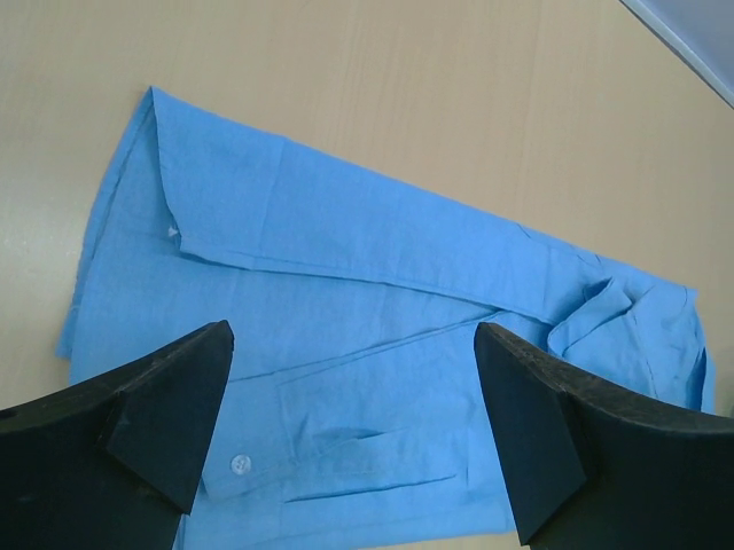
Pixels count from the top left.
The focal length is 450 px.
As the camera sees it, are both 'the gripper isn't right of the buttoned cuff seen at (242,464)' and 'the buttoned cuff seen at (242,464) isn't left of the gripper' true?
No.

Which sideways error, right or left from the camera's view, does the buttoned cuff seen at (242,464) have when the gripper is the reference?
Left.

